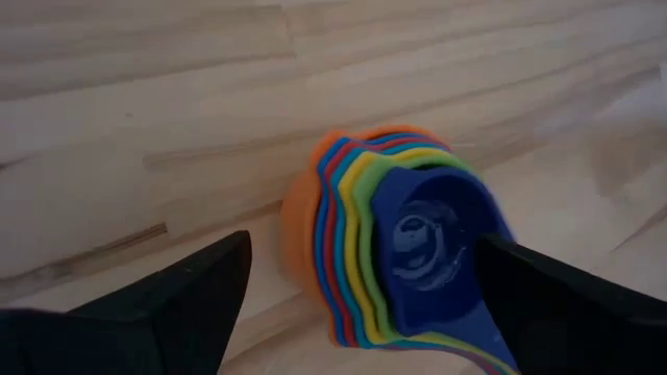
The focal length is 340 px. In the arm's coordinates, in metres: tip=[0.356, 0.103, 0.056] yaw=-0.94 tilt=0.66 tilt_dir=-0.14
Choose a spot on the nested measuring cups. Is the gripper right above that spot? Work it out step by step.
Nested measuring cups: pixel (401, 250)
Where the gripper would land: (366, 249)
Gap right in the picture ≈ 0.018 m
Gap up in the picture ≈ -0.002 m
Picture right, in the arm's axes = (cos(yaw), sin(yaw)) = (cos(-0.94), sin(-0.94)) = (0.590, -0.808)
Picture up, in the arm's axes = (-sin(yaw), cos(yaw)) = (0.808, 0.590)
Move = gap right * picture right + gap up * picture up = 0.018 * (0.590, -0.808) + (-0.002) * (0.808, 0.590) = (0.009, -0.016) m
Target = tip + move = (0.356, 0.103) + (0.009, -0.016) = (0.365, 0.087) m
Distance to move = sqrt(0.009^2 + (-0.016)^2) = 0.018 m
Lined up (within 0.02 m)? 0.018 < 0.02, so yes
